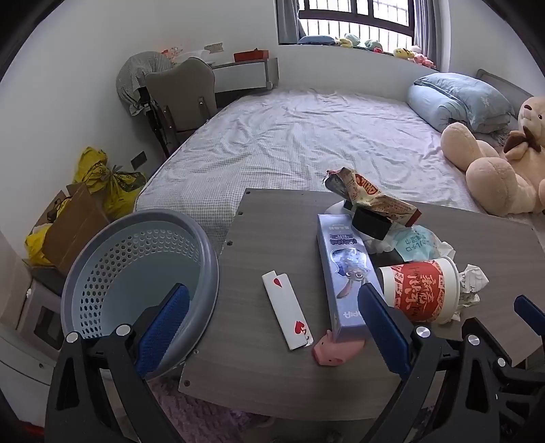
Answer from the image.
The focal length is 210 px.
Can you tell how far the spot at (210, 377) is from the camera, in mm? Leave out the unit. 164
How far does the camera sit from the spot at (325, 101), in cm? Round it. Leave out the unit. 105
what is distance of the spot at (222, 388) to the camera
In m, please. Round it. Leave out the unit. 0.16
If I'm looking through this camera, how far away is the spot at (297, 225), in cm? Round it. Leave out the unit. 29
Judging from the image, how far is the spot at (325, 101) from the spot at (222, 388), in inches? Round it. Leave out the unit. 53
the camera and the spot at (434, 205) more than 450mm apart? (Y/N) N.
